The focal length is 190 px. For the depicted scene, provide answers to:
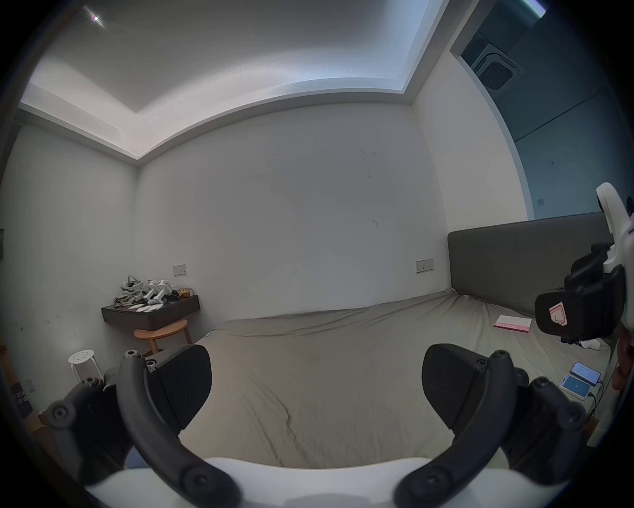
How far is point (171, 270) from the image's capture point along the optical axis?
148.3 cm

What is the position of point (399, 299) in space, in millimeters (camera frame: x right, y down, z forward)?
(674, 364, 1422)

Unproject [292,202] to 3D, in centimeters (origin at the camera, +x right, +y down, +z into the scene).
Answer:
(-19.7, -41.4, 143.4)

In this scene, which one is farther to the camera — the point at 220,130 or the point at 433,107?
the point at 220,130

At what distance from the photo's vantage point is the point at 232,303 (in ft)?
4.830

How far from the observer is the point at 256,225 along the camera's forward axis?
144.8 cm

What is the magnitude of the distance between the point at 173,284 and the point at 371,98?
104.02 inches

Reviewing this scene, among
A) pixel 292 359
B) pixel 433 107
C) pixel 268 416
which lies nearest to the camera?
pixel 268 416

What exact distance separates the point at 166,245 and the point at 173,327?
918mm

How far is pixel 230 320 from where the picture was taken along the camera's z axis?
4.755 feet

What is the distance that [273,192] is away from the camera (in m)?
1.437

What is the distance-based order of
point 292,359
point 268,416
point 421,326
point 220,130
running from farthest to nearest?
point 220,130, point 421,326, point 292,359, point 268,416

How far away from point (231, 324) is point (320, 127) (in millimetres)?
1841

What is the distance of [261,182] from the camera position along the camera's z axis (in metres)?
1.438

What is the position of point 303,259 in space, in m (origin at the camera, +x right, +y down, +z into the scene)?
(-0.106, 0.033, 1.442)

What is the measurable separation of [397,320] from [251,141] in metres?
1.846

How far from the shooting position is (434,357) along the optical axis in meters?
0.071

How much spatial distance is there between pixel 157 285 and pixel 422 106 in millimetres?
2862

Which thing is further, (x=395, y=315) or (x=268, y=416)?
(x=395, y=315)

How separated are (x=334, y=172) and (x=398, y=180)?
0.544m

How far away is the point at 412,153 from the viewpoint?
1.391 meters

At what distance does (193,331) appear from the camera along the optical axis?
149.6 cm

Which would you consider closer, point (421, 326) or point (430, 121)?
point (421, 326)
